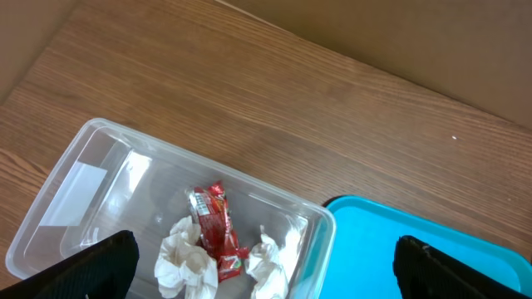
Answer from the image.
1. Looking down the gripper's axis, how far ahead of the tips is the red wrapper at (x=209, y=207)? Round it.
9 inches more.
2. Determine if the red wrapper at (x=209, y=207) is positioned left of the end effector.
Yes.
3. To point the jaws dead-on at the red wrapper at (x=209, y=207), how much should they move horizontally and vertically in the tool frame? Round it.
Move the gripper 3 inches to the left and 6 inches down.
